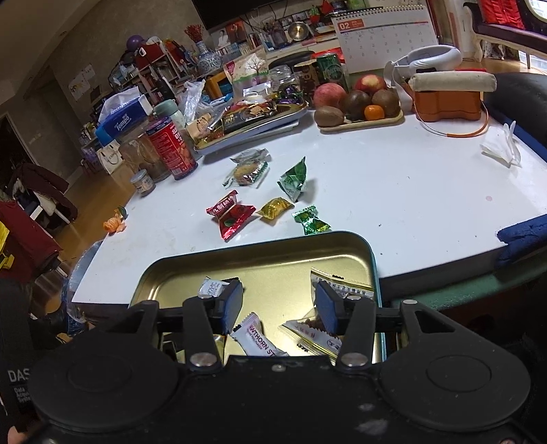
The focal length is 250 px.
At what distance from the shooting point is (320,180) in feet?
1.304

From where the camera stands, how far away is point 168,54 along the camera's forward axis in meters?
2.291

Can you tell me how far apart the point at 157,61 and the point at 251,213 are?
9.745ft

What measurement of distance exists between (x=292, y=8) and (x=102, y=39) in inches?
98.02

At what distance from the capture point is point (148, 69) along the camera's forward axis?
238.9cm

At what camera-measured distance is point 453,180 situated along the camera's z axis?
28.9 cm

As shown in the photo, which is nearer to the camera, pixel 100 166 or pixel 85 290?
pixel 85 290

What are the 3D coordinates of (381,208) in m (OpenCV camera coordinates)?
(0.137, -0.017, 0.308)

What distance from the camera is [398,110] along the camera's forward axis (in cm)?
45.2

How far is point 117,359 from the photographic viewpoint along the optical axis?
0.161ft

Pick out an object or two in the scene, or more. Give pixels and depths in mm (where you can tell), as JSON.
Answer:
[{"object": "blue cloth", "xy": [523, 239]}, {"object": "gold metal tray", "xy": [261, 263], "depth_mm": 304}, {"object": "white Hawthorn packet", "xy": [255, 337], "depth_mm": 223}, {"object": "clear walnut bag", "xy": [316, 333]}]

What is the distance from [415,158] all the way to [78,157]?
15.405 ft

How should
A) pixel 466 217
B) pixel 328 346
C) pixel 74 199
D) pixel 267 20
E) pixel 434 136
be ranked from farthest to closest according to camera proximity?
pixel 74 199
pixel 267 20
pixel 434 136
pixel 466 217
pixel 328 346

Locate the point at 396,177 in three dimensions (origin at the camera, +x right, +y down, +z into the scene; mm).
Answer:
(178, -65, 338)

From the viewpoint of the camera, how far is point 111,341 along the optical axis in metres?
0.055

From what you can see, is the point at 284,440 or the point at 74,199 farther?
the point at 74,199

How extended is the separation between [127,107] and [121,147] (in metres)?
0.124

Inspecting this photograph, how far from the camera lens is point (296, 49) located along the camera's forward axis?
6.565 ft
